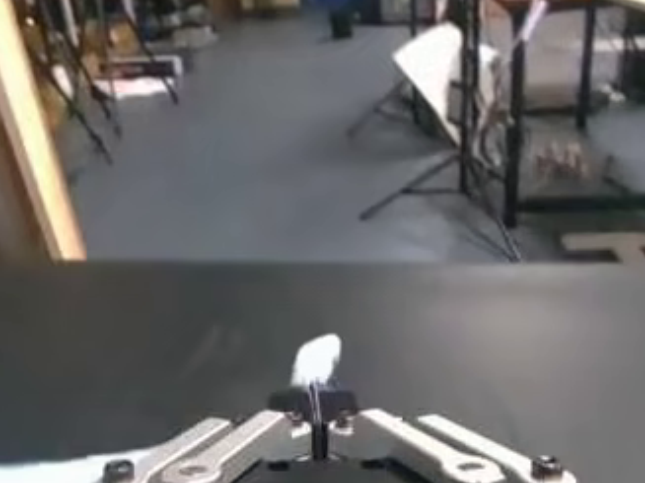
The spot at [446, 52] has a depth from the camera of 321.4 centimeters.
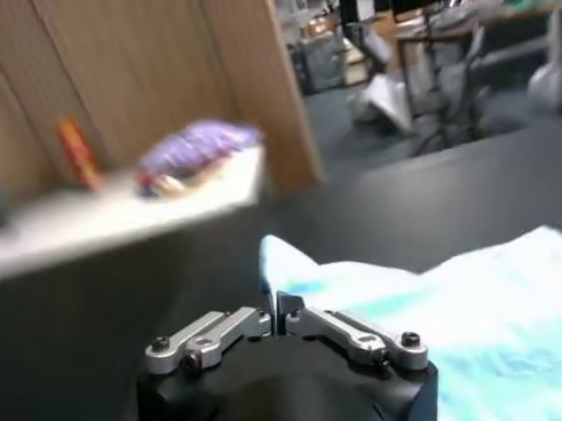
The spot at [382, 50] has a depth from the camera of 353.3 centimeters.
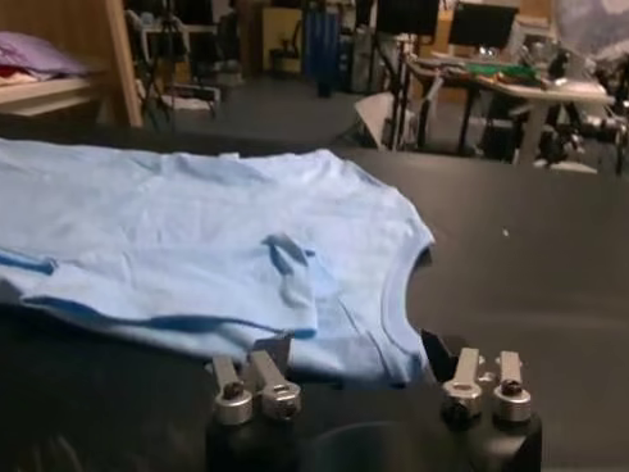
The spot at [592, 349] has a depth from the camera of 25.8 centimeters.
